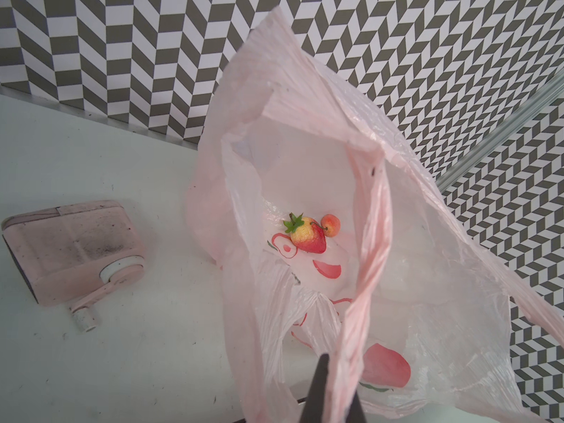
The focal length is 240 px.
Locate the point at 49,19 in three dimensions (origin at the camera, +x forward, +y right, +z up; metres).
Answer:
(0.324, -0.248, 0.194)

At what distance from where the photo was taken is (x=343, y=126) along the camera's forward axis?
8.6 centimetres

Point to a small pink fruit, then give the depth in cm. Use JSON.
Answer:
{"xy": [329, 226], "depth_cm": 43.8}

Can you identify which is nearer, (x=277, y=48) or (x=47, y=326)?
(x=277, y=48)

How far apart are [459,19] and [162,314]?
594 millimetres

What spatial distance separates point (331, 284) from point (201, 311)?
0.214m

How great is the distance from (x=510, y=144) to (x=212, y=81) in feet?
2.413

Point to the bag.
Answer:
(438, 238)

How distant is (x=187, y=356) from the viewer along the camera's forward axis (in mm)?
263

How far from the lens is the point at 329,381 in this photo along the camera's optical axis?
0.066 m

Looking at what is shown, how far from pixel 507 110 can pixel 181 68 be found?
727mm

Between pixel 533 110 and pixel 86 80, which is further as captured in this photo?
pixel 533 110

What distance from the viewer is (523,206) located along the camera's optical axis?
1.691ft

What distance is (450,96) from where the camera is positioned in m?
0.476

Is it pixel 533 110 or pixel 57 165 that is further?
pixel 533 110

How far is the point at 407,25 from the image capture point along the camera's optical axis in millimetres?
367

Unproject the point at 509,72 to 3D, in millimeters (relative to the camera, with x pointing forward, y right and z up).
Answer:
(453, 491, 284)

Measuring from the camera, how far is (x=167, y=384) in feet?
0.798

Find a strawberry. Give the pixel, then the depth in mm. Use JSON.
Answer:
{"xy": [310, 236], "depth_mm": 408}

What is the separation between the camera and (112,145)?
0.373 metres
